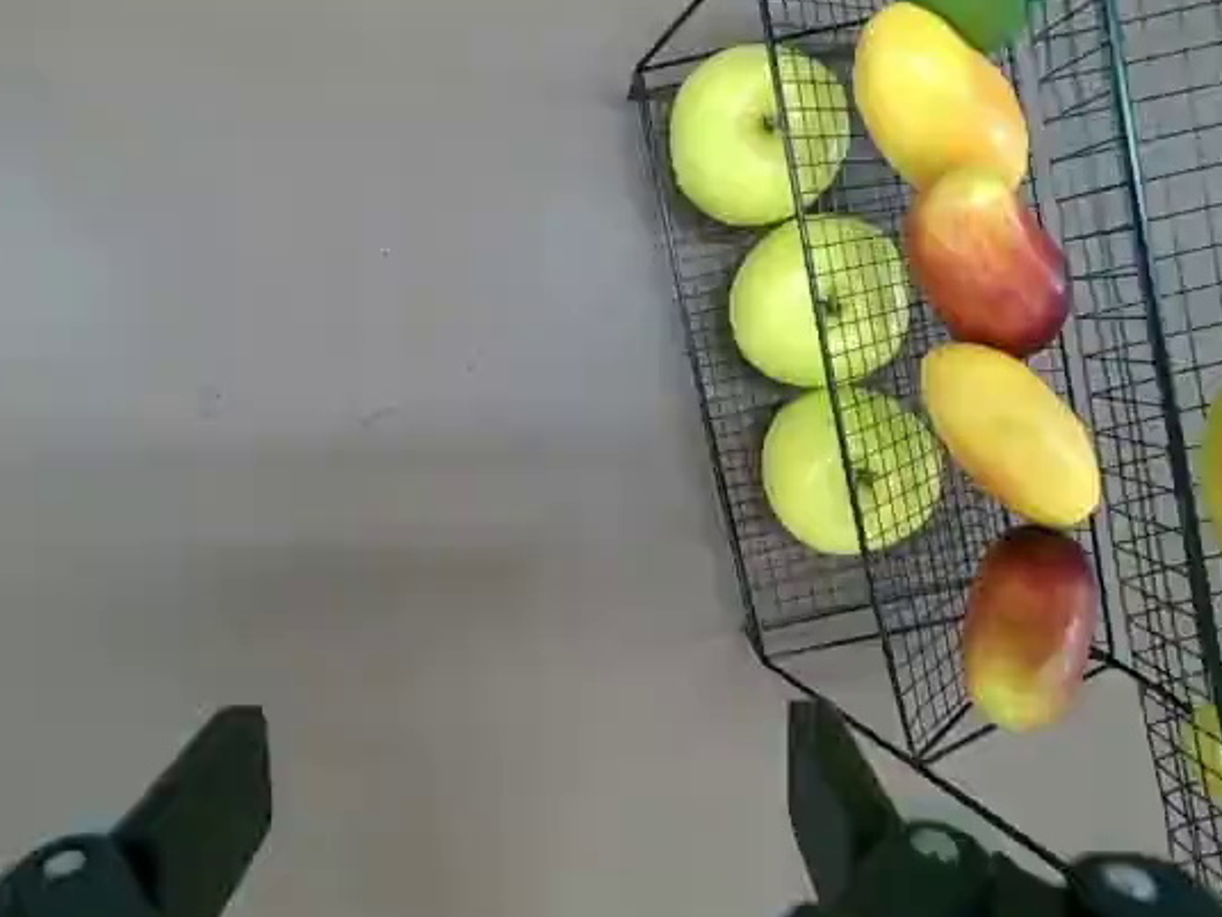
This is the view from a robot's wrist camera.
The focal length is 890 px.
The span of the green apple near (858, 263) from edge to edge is 10.8 cm.
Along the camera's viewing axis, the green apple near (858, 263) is 53.5 cm out.
